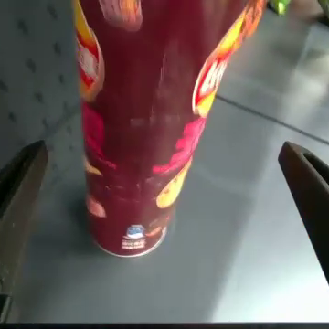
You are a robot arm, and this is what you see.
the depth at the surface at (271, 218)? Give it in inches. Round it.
10 in.
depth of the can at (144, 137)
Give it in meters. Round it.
0.13 m.
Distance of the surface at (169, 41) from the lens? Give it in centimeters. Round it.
10 cm.
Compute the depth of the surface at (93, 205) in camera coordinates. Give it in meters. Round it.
0.19 m.
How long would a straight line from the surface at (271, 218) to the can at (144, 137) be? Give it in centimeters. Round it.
16 cm.
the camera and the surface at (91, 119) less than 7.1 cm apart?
No.
